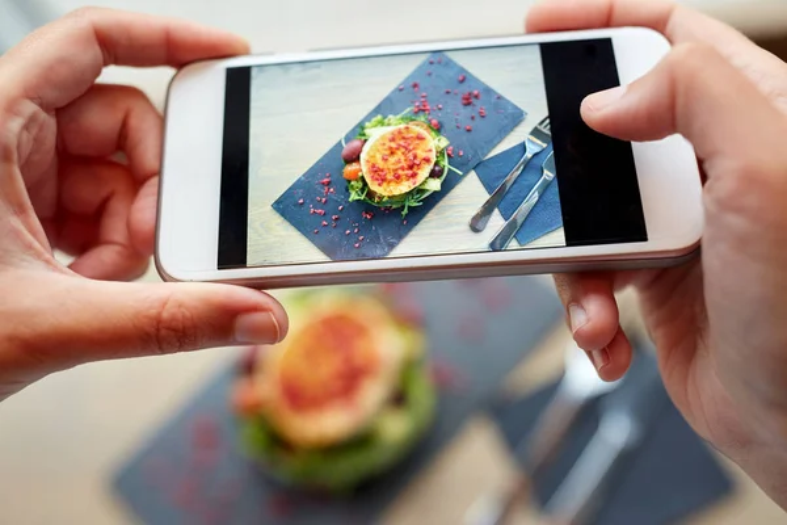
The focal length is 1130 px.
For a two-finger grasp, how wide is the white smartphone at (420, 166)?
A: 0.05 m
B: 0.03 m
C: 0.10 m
A
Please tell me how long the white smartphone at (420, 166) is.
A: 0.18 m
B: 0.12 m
B
